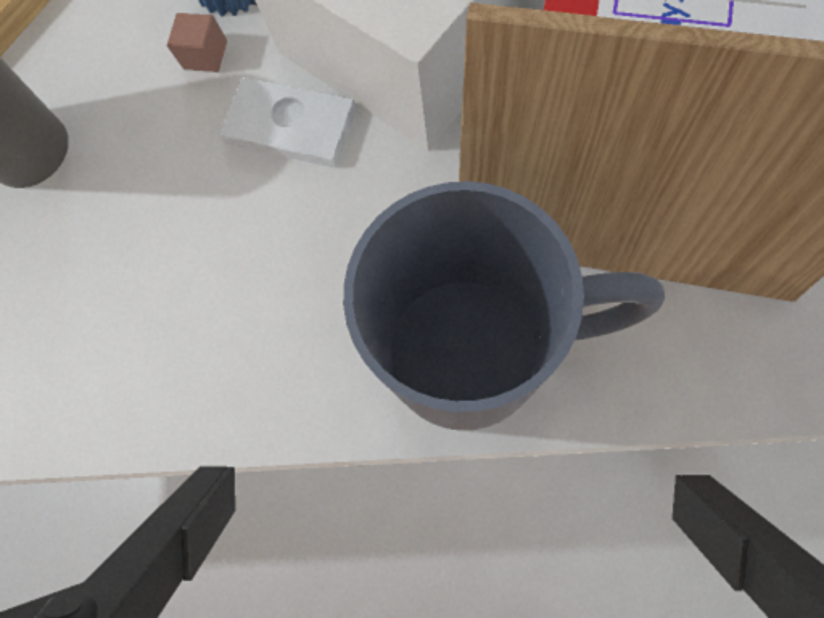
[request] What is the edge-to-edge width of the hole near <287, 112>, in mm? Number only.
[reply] 18
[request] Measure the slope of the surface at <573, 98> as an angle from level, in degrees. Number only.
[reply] 76
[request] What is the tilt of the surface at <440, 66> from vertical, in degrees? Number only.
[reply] 0
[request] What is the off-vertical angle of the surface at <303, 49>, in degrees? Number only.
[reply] 0
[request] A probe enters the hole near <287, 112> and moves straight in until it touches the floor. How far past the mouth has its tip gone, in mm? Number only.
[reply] 4
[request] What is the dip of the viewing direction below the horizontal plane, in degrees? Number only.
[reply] 74
